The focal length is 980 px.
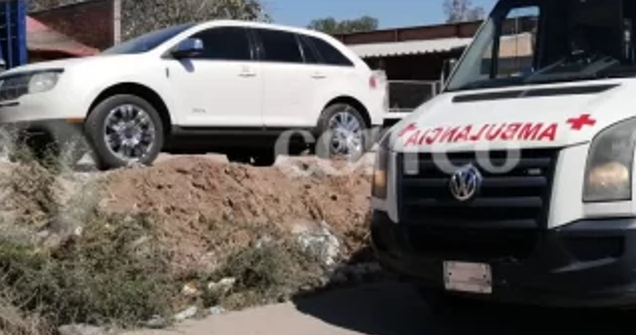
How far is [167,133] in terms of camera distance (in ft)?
33.3

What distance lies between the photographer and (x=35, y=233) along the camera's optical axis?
706cm

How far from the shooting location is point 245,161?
11.9 meters

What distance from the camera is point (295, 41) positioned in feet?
36.6

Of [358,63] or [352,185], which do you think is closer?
[352,185]

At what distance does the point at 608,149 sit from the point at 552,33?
172 centimetres

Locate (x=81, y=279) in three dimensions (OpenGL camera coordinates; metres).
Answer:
(-1.51, -0.72, -6.44)

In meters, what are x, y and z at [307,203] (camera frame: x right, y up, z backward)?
(-0.09, -0.33, -9.11)

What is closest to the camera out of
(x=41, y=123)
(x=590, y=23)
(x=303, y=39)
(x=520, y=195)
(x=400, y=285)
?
(x=520, y=195)

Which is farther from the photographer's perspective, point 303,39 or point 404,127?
point 303,39

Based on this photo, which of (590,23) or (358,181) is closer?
(590,23)

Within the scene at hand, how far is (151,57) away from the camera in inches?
390

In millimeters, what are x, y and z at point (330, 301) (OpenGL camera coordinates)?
(93, -996, -7320)

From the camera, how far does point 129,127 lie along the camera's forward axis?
975 centimetres

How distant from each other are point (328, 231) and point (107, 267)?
2479 mm

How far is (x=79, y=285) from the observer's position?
6.44 m

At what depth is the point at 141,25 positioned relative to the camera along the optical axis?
2994 cm

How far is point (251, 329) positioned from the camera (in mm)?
6557

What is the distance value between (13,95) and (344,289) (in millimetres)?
4205

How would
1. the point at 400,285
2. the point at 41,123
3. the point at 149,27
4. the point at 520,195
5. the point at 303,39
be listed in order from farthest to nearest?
1. the point at 149,27
2. the point at 303,39
3. the point at 41,123
4. the point at 400,285
5. the point at 520,195

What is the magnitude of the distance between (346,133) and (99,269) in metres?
5.14

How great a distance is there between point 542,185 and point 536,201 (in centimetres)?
9

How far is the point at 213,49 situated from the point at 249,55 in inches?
16.9
